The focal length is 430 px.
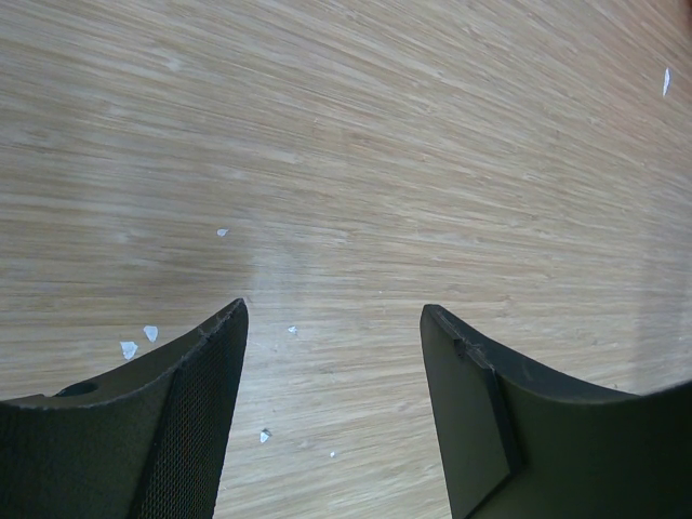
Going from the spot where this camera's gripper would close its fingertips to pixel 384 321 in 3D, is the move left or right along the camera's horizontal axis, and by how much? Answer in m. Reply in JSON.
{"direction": "right", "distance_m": 0.025}

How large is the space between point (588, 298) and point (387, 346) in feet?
0.746

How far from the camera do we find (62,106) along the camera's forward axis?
15.3cm

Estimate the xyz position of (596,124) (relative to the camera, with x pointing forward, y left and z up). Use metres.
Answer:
(0.357, -0.212, 0.117)

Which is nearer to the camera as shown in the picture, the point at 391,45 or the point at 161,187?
the point at 161,187

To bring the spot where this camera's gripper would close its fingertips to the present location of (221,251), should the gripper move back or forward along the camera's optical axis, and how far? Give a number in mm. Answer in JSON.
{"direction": "forward", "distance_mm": 40}

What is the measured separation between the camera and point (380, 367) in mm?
246

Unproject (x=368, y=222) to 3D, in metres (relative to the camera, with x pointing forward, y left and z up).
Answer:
(0.233, -0.012, 0.022)

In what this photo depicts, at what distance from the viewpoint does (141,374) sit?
3.32 inches

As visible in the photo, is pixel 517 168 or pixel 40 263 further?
pixel 517 168

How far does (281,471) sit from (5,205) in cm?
16.7

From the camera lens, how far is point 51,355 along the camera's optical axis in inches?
6.17

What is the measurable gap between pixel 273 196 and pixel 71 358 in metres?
0.106

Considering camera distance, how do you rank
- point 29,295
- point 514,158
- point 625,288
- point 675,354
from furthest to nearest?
point 675,354, point 625,288, point 514,158, point 29,295

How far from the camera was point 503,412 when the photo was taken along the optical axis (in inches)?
3.06

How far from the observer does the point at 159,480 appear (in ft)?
0.248

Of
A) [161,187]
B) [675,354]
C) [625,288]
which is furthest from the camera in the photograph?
[675,354]

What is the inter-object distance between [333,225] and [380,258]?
3.6 cm

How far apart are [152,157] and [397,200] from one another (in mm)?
130

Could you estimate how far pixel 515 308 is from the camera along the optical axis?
313 millimetres

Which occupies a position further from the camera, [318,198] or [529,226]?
[529,226]

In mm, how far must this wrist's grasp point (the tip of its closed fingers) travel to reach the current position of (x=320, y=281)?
71

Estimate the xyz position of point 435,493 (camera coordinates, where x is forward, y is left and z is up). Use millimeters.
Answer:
(280, -59, -154)

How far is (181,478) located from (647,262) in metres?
0.490

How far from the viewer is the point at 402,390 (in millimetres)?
257

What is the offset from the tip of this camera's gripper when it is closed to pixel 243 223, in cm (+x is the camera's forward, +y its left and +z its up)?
(4.5, 4.4, 3.6)

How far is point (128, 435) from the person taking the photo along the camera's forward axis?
2.53 inches
